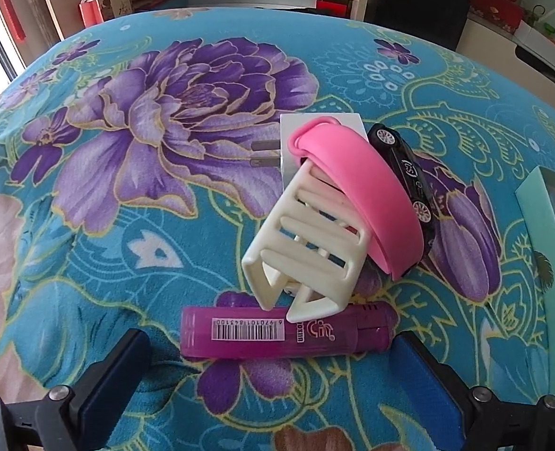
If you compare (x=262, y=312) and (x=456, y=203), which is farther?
(x=456, y=203)

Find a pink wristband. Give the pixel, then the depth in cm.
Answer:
(352, 192), 8.2 cm

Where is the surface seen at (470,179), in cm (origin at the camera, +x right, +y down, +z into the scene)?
(12.7, -3.3, 16.0)

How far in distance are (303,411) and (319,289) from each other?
0.057 metres

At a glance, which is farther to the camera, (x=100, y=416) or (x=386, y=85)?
(x=386, y=85)

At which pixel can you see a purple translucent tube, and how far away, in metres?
(287, 333), 0.101 metres

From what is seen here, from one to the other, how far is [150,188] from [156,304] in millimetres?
63

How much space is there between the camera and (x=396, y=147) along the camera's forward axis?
12.9 centimetres

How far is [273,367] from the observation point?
101 mm

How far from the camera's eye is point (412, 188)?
0.116 metres

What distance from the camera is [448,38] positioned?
0.831 m

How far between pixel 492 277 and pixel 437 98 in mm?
150

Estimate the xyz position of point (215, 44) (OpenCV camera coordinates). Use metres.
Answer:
(-0.055, -0.168, 0.226)

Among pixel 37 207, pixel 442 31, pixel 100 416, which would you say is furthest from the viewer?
pixel 442 31

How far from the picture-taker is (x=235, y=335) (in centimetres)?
9.9

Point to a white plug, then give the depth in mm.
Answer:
(290, 141), 103 mm

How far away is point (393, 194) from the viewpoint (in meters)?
0.081

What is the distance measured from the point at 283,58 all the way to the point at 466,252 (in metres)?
0.195

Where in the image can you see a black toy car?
[405, 178]

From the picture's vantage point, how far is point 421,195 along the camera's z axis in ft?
0.381

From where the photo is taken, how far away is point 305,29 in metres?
0.244
